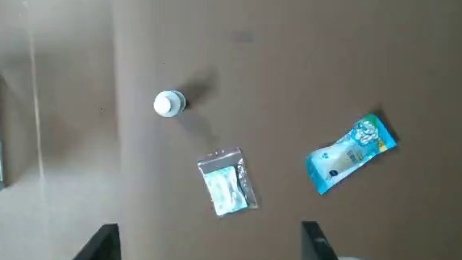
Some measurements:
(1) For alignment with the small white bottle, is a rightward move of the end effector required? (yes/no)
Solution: no
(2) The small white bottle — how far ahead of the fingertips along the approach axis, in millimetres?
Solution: 373 millimetres
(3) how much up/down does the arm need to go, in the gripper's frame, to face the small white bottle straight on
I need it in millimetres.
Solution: up 32 millimetres
